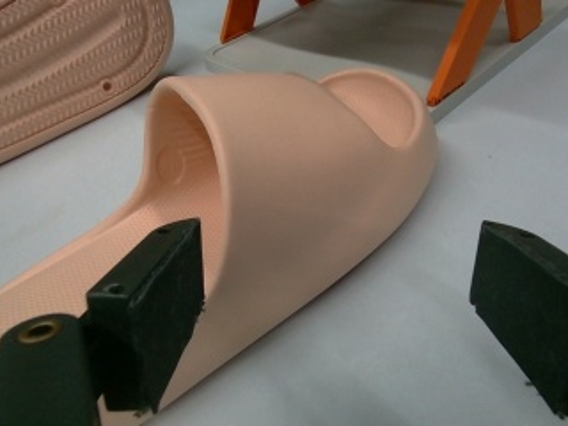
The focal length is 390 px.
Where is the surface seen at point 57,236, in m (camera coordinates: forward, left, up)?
(0.235, 0.135, -0.014)

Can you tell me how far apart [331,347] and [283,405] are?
0.092ft

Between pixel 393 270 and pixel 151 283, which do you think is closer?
pixel 151 283

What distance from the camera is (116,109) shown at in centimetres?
34.6

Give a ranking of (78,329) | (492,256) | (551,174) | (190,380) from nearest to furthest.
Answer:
(78,329) → (492,256) → (190,380) → (551,174)

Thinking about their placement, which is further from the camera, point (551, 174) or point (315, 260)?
point (551, 174)

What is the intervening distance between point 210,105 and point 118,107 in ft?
0.809

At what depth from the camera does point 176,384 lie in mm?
140

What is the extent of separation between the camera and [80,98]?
1.038 ft

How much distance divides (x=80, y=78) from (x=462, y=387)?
0.331 meters

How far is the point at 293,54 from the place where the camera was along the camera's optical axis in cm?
34.2

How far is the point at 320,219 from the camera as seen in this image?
0.150 m

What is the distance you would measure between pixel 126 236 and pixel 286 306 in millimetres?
89

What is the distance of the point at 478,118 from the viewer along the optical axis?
240 mm

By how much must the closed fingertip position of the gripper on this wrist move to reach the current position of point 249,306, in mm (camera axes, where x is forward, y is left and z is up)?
(30, 26, -28)

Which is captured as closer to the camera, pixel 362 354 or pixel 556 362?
pixel 556 362

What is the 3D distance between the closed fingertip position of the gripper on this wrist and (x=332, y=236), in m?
0.043

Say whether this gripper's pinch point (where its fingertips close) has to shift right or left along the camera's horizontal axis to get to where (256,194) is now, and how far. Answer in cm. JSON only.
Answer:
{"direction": "left", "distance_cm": 2.3}

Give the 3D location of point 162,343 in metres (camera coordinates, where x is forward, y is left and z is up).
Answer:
(0.076, 0.024, -0.025)

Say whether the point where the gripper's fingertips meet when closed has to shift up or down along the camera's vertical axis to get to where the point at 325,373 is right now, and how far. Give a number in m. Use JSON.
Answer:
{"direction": "down", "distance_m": 0.054}

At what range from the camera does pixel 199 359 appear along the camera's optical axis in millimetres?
140

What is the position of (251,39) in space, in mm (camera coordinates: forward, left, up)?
(383, 32, 172)

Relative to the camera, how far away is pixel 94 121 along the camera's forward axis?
33.6 cm

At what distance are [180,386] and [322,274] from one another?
2.65 inches

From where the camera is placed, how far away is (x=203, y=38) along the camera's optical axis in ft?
1.440

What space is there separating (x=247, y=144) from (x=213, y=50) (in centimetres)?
27.9

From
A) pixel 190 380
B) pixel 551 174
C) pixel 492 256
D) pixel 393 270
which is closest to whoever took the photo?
pixel 492 256
